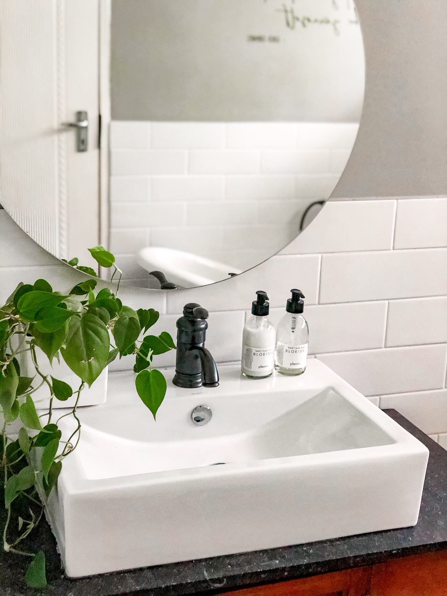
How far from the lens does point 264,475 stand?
85 cm

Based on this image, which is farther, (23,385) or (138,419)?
(138,419)

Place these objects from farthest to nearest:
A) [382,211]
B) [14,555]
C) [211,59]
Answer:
[382,211]
[211,59]
[14,555]

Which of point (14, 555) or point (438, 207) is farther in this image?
point (438, 207)

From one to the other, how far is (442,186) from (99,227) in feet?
2.39

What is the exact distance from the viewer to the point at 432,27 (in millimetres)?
1223

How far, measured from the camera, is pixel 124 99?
1.04 metres

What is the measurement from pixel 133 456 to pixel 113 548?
269 mm

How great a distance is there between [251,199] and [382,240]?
0.32m

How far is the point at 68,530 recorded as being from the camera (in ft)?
2.58

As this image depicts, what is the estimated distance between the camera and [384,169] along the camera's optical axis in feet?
4.14

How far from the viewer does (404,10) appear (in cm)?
120

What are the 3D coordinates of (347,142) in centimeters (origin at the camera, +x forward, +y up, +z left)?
(121, 30, -24)

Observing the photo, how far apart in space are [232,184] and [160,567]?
2.18 feet

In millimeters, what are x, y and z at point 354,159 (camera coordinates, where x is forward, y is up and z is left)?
(1237, 277, -261)

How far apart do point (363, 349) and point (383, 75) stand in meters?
0.56

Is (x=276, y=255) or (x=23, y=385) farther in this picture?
(x=276, y=255)

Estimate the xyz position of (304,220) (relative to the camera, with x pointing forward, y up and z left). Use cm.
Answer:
(122, 15, -16)

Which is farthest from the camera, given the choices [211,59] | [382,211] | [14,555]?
[382,211]

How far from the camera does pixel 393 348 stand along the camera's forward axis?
4.49 ft

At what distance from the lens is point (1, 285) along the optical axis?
3.51ft

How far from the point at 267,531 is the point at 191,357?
1.18 feet

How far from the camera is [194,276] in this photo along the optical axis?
1.18 metres
